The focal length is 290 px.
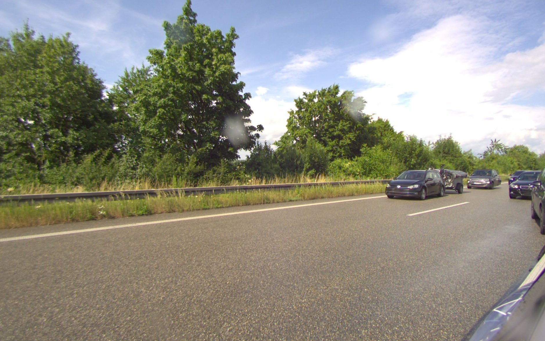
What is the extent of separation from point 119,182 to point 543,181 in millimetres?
13869

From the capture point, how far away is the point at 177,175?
12996mm

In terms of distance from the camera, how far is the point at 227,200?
441 inches

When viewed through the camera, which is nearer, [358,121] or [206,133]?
[206,133]

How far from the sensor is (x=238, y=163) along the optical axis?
15.8 m

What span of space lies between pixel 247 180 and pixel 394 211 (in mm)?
7537

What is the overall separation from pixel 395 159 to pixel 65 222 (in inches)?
1050

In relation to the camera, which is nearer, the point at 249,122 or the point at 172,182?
the point at 172,182

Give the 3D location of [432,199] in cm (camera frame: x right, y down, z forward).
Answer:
(749, 131, 1359)

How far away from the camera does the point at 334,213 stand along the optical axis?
9292 mm

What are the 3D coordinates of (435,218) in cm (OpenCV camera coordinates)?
(466, 133, 832)

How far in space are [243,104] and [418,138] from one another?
74.2 ft

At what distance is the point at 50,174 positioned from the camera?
1129cm

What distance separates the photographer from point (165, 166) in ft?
42.6

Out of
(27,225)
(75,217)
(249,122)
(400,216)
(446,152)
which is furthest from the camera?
(446,152)

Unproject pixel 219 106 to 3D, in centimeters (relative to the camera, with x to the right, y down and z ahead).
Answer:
(-283, -332, 1549)

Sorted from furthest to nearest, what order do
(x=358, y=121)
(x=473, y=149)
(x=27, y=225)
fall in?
1. (x=473, y=149)
2. (x=358, y=121)
3. (x=27, y=225)

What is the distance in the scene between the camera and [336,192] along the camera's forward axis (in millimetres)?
15301

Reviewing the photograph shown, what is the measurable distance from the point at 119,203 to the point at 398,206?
32.2 feet

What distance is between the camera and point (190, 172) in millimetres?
13440

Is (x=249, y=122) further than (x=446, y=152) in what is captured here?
No

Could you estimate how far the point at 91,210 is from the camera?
8311 millimetres

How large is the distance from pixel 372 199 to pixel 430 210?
3.77 m
